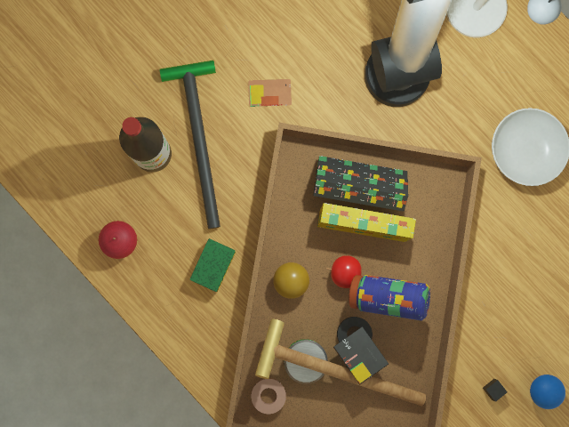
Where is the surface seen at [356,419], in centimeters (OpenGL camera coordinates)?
(14.1, -40.5, -178.5)

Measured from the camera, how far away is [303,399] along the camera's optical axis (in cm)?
178.6

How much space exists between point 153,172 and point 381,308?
1.739 feet

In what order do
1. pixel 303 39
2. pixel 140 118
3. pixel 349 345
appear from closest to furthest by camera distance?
pixel 140 118 < pixel 349 345 < pixel 303 39

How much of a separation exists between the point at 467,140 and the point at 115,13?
0.76m

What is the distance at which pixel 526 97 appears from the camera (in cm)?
185.4

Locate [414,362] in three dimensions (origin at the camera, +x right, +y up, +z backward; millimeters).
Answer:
(258, -295, -1798)

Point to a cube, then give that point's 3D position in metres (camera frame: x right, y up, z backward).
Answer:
[494, 390], at (0.410, -0.344, -1.769)

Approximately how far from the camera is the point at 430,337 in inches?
70.98

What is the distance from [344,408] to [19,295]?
1.22 metres

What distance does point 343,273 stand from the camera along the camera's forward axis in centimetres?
174.8

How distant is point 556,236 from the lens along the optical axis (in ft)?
6.00

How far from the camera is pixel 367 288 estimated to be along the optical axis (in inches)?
66.81

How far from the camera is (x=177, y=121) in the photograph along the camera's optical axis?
1.83 m

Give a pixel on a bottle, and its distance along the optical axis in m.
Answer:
[145,143], 1.603 m

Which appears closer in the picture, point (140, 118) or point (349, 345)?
point (140, 118)

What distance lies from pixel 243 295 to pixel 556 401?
0.64 m

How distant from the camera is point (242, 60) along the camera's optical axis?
1847mm
